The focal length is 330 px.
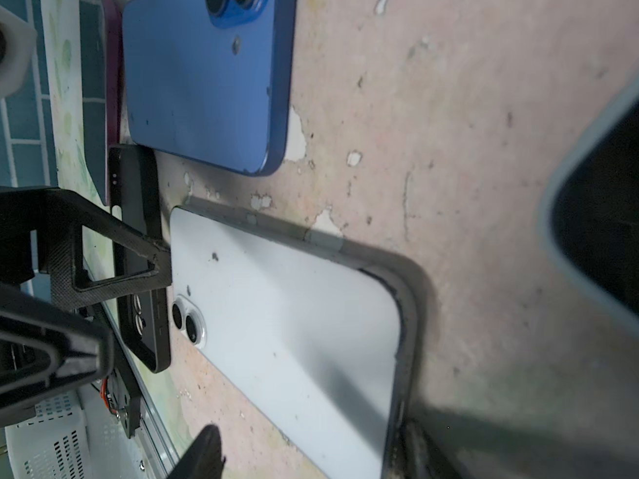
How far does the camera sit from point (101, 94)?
9.09 inches

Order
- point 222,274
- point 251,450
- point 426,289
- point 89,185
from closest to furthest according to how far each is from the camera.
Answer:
1. point 426,289
2. point 222,274
3. point 251,450
4. point 89,185

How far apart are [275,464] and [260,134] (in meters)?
0.136

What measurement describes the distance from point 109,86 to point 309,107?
0.188m

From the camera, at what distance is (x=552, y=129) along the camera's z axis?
6.5 centimetres

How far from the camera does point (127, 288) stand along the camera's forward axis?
6.70 inches

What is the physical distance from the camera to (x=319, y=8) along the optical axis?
0.099 m

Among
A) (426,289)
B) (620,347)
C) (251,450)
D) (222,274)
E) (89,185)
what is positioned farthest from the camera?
(89,185)

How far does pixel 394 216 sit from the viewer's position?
9.0 cm

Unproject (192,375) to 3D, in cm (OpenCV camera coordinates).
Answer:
(-8.2, 8.2, 20.6)

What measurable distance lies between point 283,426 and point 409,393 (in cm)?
5.3

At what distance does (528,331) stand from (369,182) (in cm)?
5.0

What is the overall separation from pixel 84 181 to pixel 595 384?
0.426 m

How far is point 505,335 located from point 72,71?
0.418 m

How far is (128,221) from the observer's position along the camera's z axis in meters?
0.238

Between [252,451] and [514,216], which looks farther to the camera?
[252,451]

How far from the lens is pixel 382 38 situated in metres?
0.086

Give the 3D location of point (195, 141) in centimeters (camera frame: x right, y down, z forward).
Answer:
(-5.6, -4.1, 14.7)

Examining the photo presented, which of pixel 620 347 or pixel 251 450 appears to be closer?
pixel 620 347

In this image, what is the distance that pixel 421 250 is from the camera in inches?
3.38

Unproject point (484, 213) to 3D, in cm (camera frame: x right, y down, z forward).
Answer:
(3.6, -0.5, 7.5)

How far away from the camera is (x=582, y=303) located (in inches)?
2.54

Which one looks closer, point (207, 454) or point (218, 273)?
point (207, 454)
